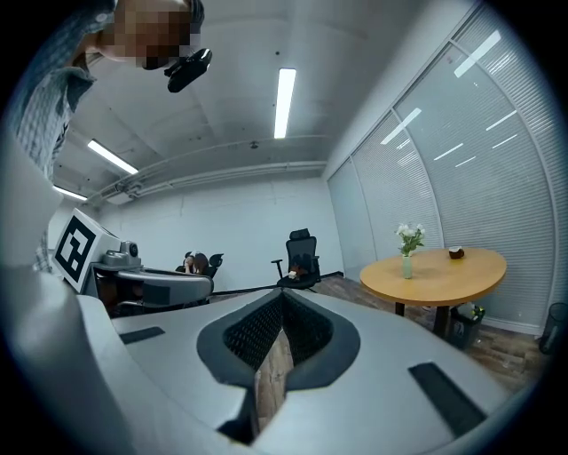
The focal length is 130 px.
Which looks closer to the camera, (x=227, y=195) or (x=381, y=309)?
(x=381, y=309)

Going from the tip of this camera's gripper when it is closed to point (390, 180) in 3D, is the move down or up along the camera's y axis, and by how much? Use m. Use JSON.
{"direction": "up", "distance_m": 0.607}

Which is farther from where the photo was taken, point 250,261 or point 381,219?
point 250,261

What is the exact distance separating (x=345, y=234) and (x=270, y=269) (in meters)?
1.785

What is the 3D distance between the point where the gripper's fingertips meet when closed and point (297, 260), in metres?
1.967

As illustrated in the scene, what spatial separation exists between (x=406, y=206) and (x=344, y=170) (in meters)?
1.388

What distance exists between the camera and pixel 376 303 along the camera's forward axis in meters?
1.471

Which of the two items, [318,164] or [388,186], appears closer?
[388,186]

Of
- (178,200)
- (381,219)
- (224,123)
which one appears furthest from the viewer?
(178,200)

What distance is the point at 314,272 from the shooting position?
73.34 inches

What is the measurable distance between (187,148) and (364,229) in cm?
416.3

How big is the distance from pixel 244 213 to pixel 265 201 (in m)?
0.569

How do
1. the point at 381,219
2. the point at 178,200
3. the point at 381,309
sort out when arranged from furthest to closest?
the point at 178,200, the point at 381,219, the point at 381,309

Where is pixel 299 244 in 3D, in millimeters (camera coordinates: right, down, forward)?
(232, 309, 2076)

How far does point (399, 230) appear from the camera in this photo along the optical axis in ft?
2.032

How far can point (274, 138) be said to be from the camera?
2041 mm

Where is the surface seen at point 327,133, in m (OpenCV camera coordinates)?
(0.935, -2.020, 2.555)

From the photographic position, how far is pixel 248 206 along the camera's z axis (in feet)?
9.897

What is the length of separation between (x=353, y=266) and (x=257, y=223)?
2.228 meters

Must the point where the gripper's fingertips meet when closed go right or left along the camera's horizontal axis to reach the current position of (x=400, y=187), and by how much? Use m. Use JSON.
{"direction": "right", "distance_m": 1.368}

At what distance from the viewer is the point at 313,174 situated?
10.728 ft

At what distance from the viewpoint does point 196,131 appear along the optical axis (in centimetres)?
220.5

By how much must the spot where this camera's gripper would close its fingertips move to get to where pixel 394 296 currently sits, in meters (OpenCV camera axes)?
(0.477, 0.252, 0.332)

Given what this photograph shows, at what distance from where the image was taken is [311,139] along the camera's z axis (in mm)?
2841

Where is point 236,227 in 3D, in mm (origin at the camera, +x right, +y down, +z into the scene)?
(-1087, 43, 2920)

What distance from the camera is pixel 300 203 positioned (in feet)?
10.242

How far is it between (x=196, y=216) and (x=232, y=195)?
39.49 inches
